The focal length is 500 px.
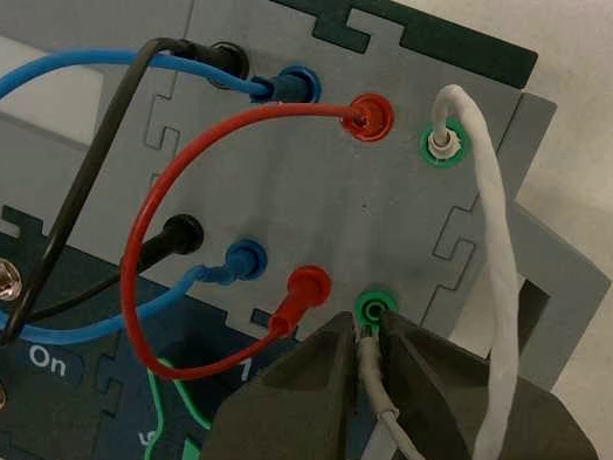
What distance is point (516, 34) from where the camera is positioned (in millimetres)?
209

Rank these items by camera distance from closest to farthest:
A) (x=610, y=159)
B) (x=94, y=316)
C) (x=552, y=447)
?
(x=552, y=447)
(x=94, y=316)
(x=610, y=159)

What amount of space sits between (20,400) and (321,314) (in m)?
0.135

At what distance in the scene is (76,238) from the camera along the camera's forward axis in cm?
18.2

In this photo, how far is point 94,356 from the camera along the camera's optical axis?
0.194 metres

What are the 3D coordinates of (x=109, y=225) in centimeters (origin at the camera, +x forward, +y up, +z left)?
(17.8, 0.2, 6.8)

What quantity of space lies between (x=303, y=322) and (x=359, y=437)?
4.8 centimetres

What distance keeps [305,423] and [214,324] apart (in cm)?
10.9

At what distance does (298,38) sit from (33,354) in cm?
15.7

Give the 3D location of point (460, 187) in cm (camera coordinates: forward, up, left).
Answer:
(14.6, 1.3, -4.6)

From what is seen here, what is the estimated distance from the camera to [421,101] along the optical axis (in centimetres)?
14.3

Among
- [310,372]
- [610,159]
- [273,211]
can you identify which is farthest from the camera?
[610,159]

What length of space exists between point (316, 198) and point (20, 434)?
0.542 ft

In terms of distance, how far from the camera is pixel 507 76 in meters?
0.136

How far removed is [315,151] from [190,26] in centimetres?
5.3

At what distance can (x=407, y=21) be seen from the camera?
0.457ft

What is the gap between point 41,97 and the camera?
0.173 metres

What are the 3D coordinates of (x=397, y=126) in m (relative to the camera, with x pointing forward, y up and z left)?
(0.147, 0.030, -0.027)

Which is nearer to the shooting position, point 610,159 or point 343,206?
point 343,206

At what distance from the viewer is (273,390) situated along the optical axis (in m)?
0.084

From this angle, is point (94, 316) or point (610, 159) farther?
point (610, 159)

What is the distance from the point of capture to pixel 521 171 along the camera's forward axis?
0.141 metres

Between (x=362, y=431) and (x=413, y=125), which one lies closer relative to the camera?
(x=413, y=125)
